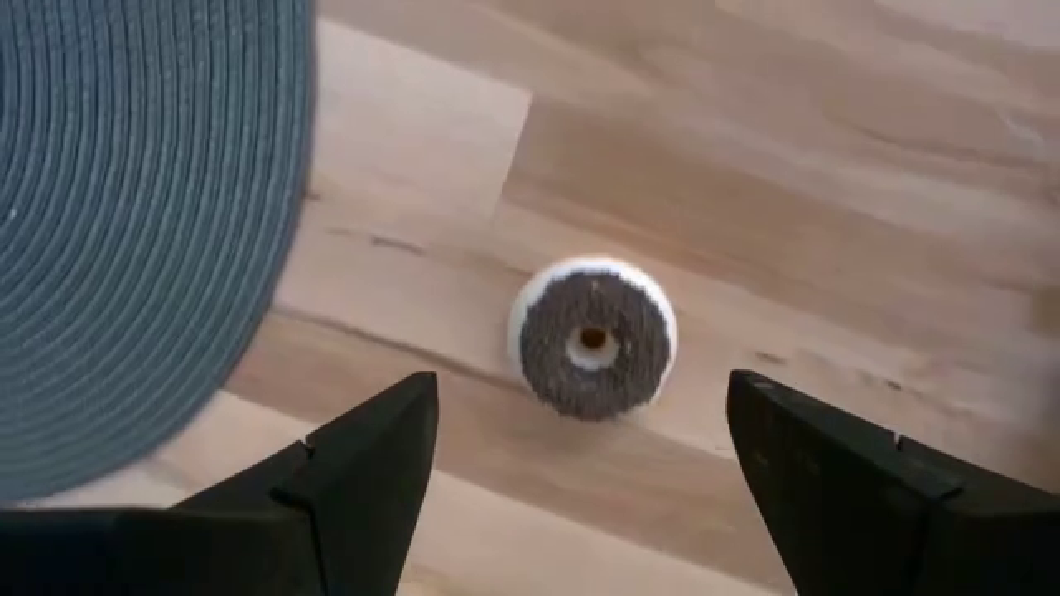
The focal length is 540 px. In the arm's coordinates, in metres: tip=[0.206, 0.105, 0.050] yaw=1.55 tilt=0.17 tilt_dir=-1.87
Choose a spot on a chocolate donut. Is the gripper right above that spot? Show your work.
Chocolate donut: pixel (592, 336)
Spot straight below the gripper: (605, 313)
Error right in the picture ≈ -0.003 m
Error up in the picture ≈ -0.009 m
Picture right, in the arm's axes = (cos(yaw), sin(yaw)) = (cos(1.55), sin(1.55)) = (0.021, 1.000)
Picture up, in the arm's axes = (-sin(yaw), cos(yaw)) = (-1.000, 0.021)
Move = error right * picture right + error up * picture up = -0.003 * (0.021, 1.000) + (-0.009) * (-1.000, 0.021) = (0.009, -0.003) m
Target = tip + move = (0.206, 0.105) + (0.009, -0.003) = (0.215, 0.102) m
Length of the move = sqrt(0.009^2 + (-0.003)^2) = 0.009 m
Lined up (within 0.02 m)? 0.009 < 0.02, so yes
